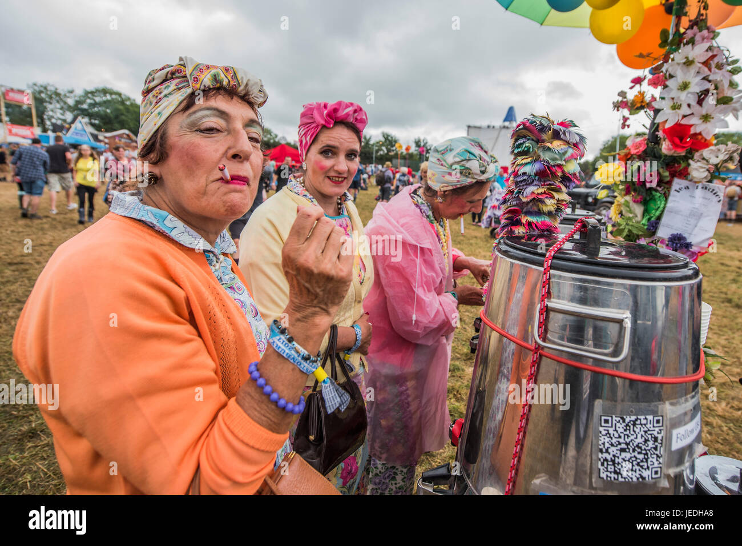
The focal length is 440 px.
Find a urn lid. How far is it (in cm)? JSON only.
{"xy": [601, 256], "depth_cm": 72.2}
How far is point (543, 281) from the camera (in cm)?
67.8
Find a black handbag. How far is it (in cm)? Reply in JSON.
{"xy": [334, 425], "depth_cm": 91.0}
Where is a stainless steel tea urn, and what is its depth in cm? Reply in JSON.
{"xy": [577, 400], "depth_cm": 66.0}
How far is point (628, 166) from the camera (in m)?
1.29
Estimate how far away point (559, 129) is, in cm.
105.4
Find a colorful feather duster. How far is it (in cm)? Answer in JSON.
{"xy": [540, 175], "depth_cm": 104.3}
